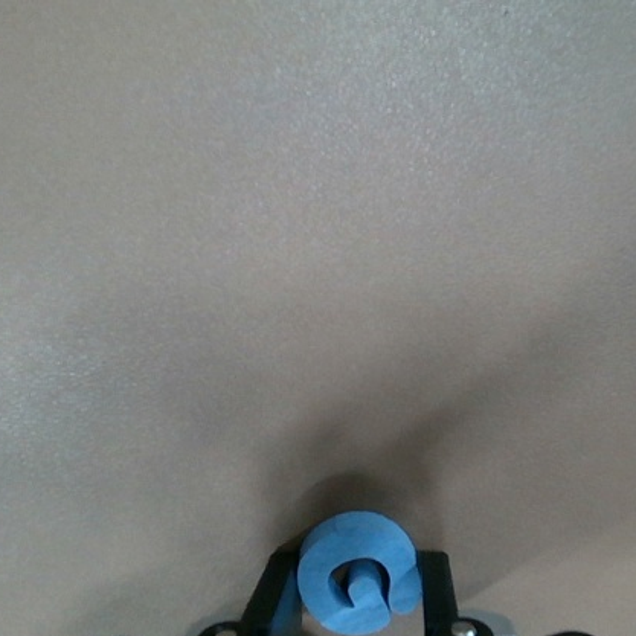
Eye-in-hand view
Find the distance between the round blue letter and the camera.

14.6 cm

For a two-finger grasp, how wide is the round blue letter?

3.0 cm

